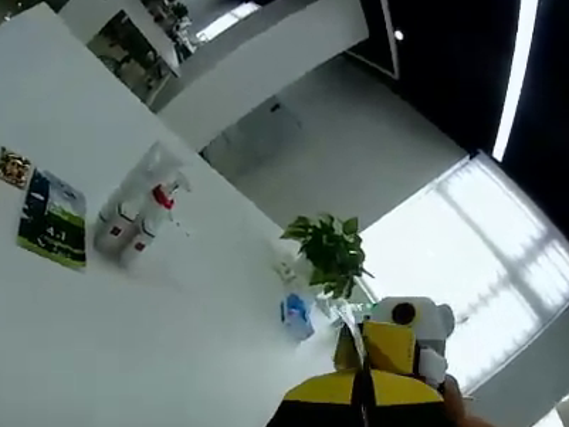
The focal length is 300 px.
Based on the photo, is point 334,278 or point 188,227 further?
point 334,278

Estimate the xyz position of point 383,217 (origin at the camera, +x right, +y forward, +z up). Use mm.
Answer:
(880, 2566, -35)

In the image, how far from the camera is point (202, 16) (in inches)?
205.19

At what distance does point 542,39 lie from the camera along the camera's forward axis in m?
1.220

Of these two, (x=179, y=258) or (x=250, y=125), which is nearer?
(x=179, y=258)

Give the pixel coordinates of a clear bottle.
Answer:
[119,222]

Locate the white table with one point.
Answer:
(63, 399)

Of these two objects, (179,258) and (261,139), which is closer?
(179,258)

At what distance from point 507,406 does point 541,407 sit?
337 mm

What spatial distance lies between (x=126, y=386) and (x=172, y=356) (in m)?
0.114

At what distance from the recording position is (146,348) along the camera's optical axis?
1.190ft

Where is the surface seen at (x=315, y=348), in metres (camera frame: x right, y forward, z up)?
(0.089, 0.925, -0.446)

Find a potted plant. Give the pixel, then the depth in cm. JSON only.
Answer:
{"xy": [329, 250], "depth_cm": 112.7}

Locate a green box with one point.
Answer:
(53, 219)

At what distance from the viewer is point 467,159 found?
246.7 cm

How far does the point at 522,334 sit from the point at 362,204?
185.6 cm

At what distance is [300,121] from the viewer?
339.1cm

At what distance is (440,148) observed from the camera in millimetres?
2617

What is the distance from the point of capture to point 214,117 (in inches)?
110.64

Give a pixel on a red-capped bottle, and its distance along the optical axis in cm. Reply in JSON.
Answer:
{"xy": [159, 207], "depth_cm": 43.1}

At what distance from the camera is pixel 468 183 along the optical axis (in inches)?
94.31

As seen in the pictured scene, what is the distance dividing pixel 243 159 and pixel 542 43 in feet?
10.377
